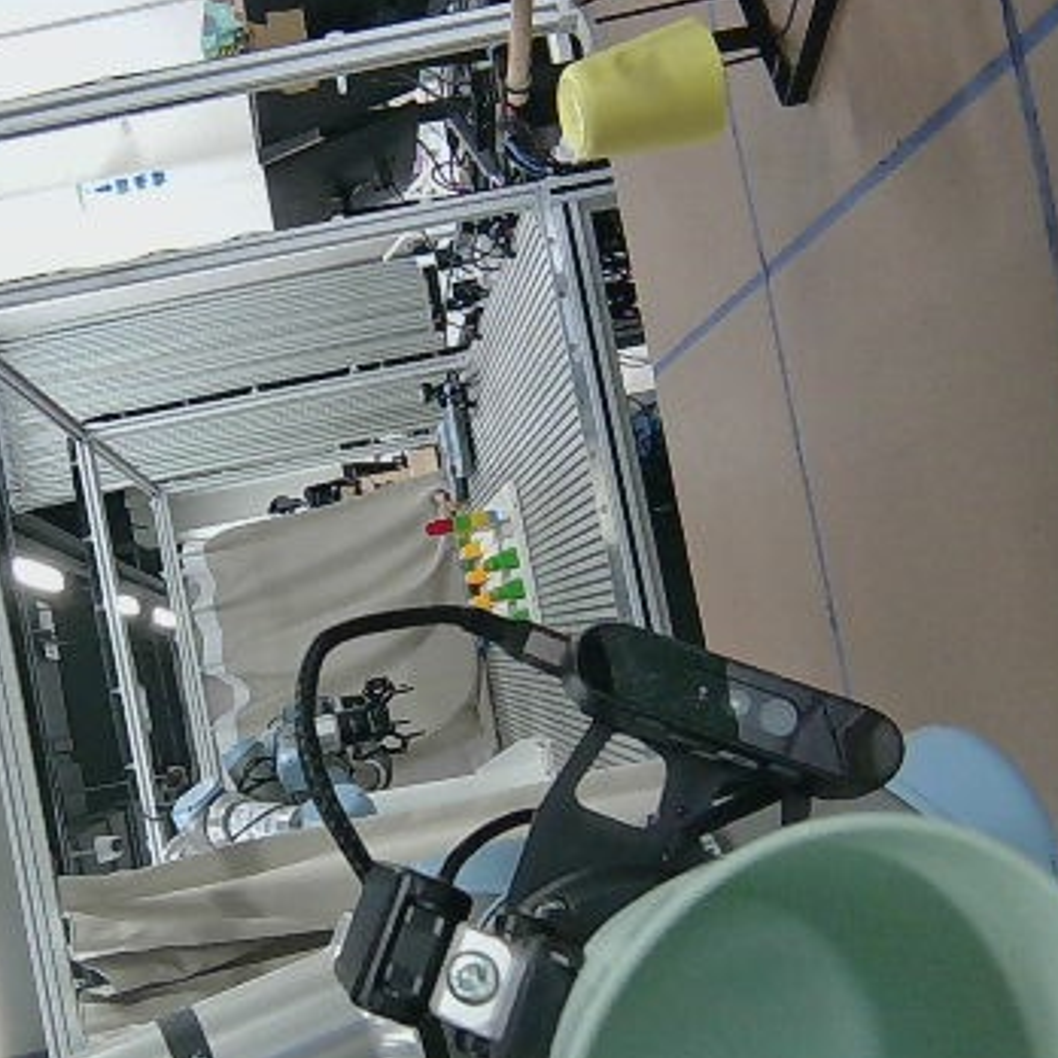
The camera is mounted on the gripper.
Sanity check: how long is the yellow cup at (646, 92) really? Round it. 10 cm.
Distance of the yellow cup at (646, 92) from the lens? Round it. 84 cm.
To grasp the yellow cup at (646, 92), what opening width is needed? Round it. 6 cm.
